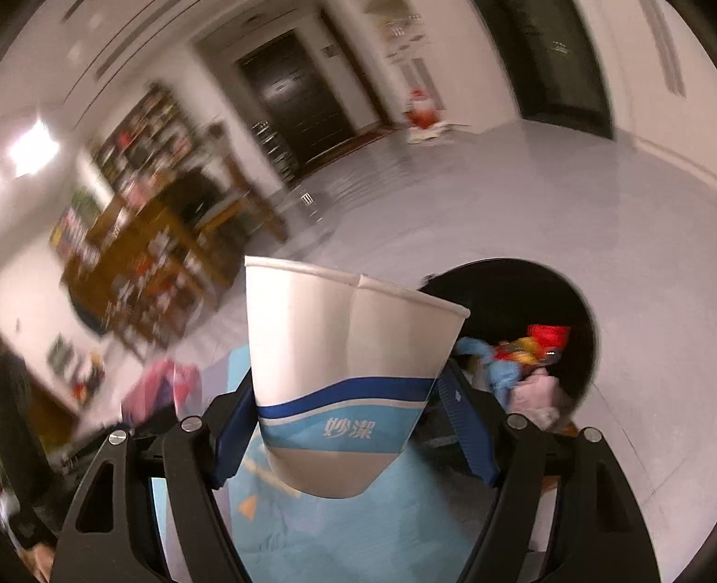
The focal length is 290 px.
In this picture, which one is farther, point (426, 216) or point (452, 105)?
point (452, 105)

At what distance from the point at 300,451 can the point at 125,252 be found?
1.823 metres

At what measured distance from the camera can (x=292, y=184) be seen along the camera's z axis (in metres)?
3.203

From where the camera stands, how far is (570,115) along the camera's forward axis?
4.320 ft

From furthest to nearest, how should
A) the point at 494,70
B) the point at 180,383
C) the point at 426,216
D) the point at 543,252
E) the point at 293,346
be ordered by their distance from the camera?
1. the point at 494,70
2. the point at 426,216
3. the point at 543,252
4. the point at 180,383
5. the point at 293,346

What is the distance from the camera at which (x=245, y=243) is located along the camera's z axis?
2292 millimetres

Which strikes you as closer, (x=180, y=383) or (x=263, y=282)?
(x=263, y=282)

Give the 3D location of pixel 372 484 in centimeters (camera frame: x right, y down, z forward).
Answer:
(1.3, 17.9, 22.1)

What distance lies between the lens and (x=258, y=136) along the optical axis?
2.976m

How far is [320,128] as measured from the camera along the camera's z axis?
152.81 inches

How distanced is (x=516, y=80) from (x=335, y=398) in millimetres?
2401

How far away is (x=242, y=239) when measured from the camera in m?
2.291

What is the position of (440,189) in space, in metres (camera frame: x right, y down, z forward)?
(0.412, -0.513, 1.338)

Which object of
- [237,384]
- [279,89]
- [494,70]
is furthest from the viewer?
[279,89]

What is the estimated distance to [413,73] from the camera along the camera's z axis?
6.375 feet

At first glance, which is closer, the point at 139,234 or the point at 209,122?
the point at 139,234

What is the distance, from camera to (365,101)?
3.755 meters

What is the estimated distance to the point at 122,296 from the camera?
1.445 m

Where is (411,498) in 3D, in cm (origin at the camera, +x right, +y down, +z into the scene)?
(4.6, 17.9, 19.6)

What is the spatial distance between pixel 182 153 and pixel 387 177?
2329 mm

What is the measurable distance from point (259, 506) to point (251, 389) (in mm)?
263

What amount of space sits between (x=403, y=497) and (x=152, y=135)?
3640 millimetres

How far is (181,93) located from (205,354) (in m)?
2.849
